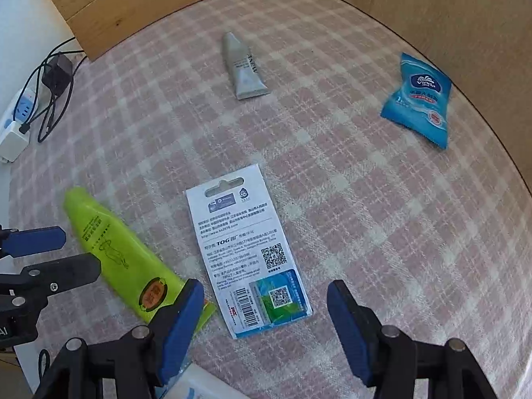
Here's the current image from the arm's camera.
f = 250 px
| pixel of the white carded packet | (248, 249) |
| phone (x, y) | phone not visible |
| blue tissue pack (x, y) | (419, 101) |
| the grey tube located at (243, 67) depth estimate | 19.9cm |
